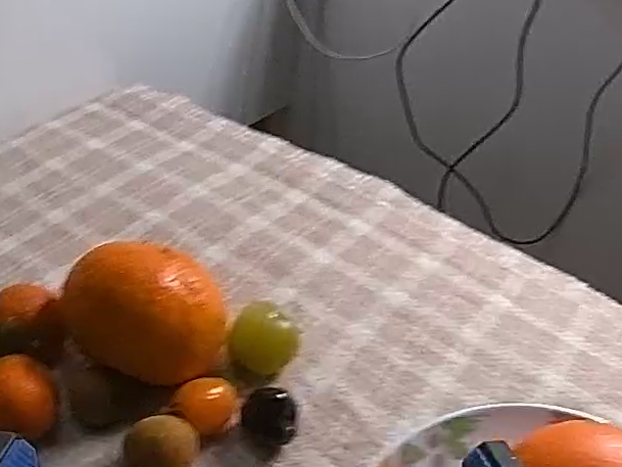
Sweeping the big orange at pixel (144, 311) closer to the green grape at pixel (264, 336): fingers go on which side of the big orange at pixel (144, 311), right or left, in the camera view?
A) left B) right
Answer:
A
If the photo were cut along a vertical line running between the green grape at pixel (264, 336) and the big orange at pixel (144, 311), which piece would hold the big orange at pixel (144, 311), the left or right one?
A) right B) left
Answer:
B
